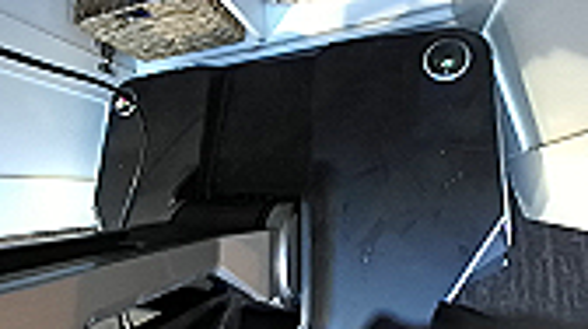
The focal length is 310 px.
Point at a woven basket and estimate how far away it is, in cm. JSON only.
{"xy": [159, 29], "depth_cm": 64.8}
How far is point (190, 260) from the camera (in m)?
0.233
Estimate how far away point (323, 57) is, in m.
0.460
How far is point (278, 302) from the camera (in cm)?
33.7
